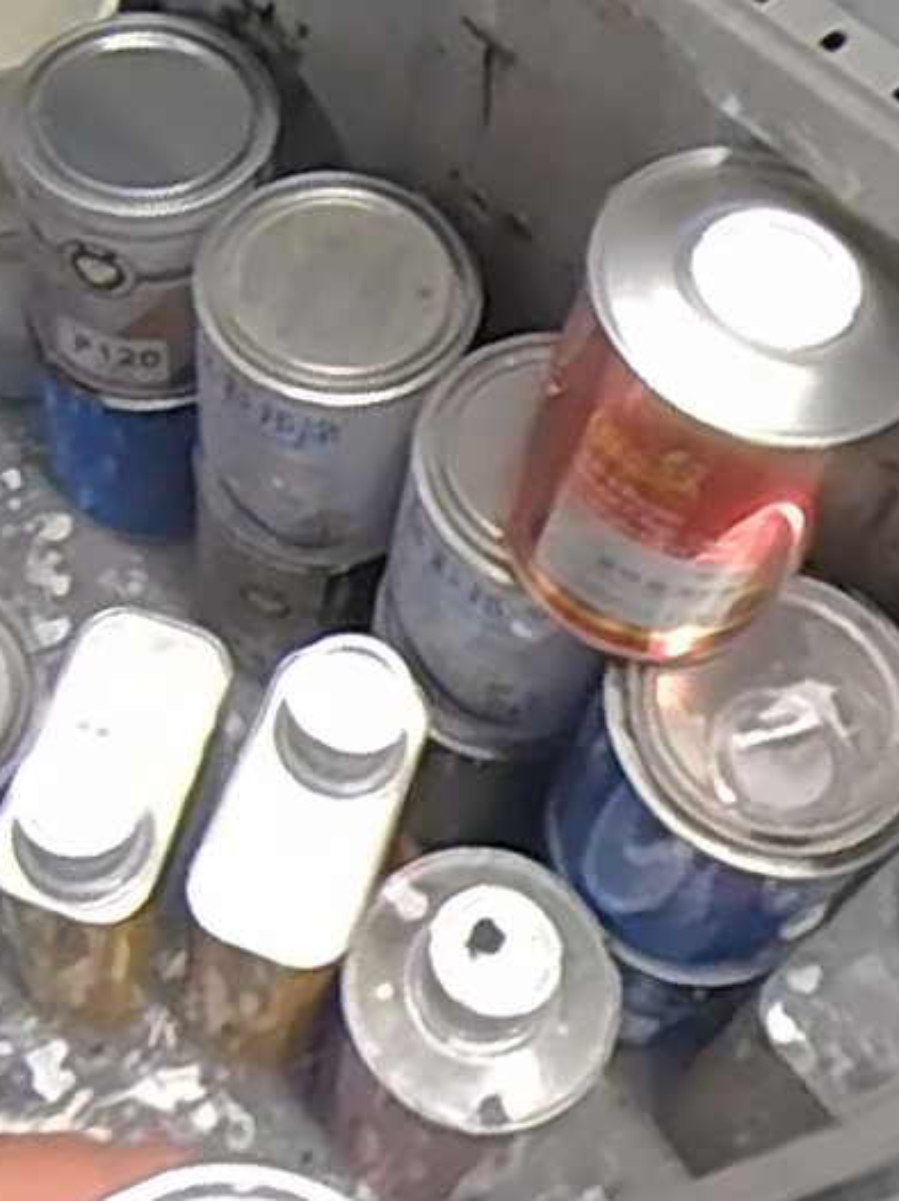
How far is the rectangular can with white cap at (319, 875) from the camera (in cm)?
70.1
